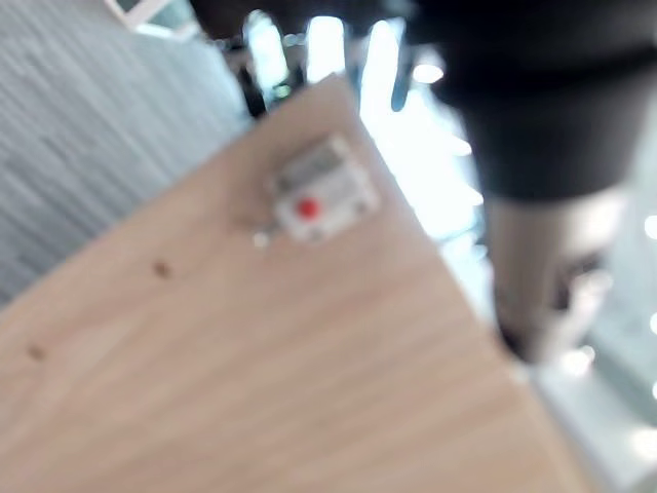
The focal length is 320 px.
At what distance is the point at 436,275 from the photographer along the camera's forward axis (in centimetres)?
13.6

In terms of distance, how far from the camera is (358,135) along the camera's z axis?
4.53 inches

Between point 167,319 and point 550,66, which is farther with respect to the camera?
point 167,319

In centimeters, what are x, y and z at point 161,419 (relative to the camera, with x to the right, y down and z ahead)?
(-9.3, 8.2, 17.1)

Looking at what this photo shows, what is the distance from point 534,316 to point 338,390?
3.84 inches

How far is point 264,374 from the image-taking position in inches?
6.31

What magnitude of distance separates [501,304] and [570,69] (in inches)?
3.59

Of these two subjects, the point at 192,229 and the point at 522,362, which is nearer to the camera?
the point at 192,229

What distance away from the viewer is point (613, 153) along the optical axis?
110 millimetres

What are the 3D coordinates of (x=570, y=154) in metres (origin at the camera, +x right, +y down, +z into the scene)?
(0.079, -0.038, 0.109)

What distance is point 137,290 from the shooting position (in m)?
0.144

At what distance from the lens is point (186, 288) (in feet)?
0.469

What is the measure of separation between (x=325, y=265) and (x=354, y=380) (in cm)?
6.4

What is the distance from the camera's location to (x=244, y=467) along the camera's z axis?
0.592ft

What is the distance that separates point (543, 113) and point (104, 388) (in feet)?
0.742

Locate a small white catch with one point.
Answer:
(321, 194)

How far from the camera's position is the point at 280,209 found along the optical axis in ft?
0.392
